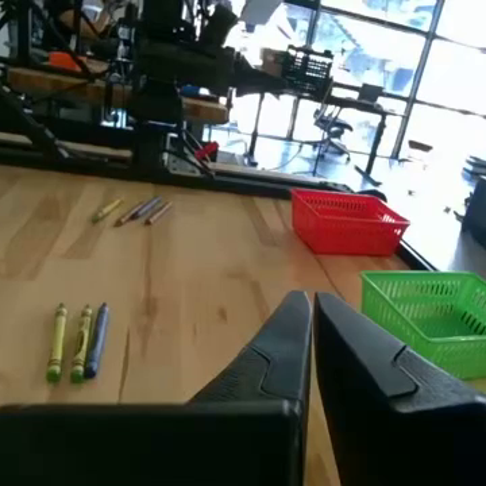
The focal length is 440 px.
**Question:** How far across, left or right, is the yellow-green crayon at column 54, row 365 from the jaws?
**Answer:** Measured left/right from the fingertips, the yellow-green crayon at column 54, row 365 sits 16.7 centimetres left.

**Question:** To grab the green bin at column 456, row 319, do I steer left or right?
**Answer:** The green bin at column 456, row 319 is positioned to the gripper's right.

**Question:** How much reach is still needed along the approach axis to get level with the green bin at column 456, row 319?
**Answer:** The approach-axis offset between the TCP and the green bin at column 456, row 319 is 32.5 centimetres.

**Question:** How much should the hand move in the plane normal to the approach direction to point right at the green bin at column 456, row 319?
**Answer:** The alignment correction needed for the green bin at column 456, row 319 in the gripper's frame is 18.4 centimetres right and 19.4 centimetres down.

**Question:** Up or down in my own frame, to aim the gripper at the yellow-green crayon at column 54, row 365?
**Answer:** For pointing at the yellow-green crayon at column 54, row 365, the required vertical shift in the gripper's frame is down.

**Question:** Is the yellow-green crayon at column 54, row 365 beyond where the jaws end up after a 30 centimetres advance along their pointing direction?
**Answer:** No.

